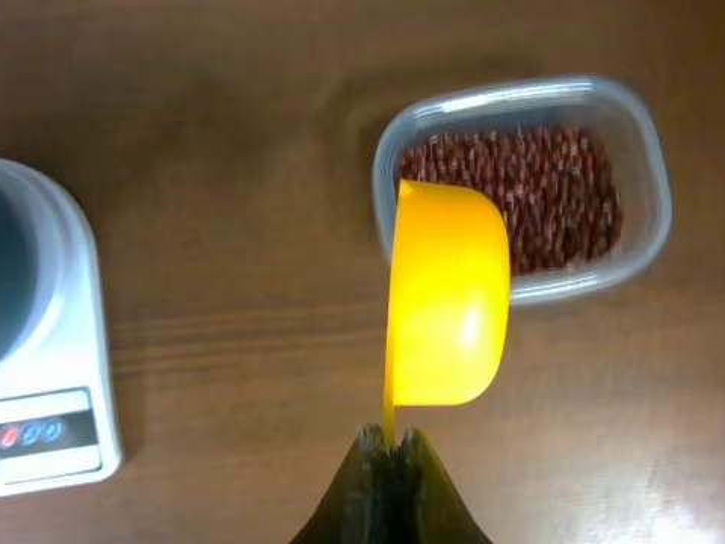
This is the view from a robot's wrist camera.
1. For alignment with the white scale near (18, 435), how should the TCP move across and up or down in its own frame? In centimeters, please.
left 24.7 cm and down 15.6 cm
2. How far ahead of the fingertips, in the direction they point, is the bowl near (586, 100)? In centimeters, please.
22.6 cm
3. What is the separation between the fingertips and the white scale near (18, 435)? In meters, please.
0.337 m
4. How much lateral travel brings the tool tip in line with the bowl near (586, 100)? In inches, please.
right 4.2 in
